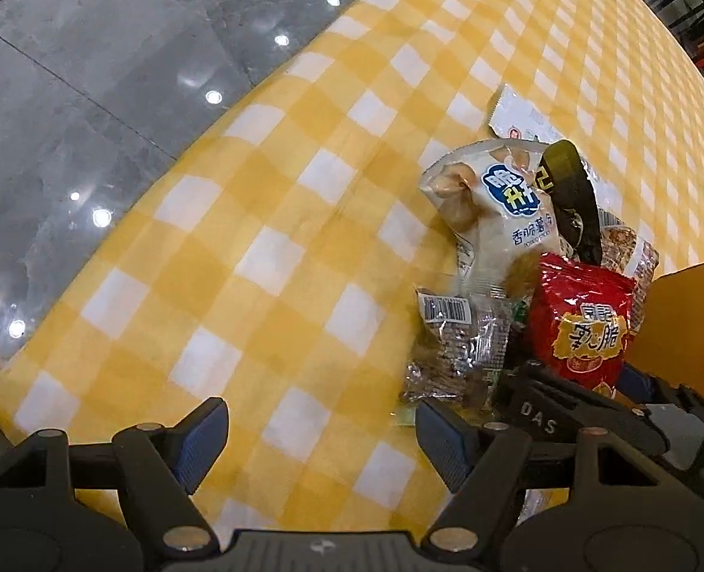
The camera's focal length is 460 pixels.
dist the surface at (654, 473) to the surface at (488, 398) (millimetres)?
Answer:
~165 millimetres
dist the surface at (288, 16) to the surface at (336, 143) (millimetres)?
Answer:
~735 millimetres
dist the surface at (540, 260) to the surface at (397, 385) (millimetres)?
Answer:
~106 millimetres
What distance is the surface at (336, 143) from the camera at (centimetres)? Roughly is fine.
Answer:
~26 centimetres
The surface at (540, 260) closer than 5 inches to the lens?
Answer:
nope
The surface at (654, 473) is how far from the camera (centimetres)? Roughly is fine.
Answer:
~7 centimetres
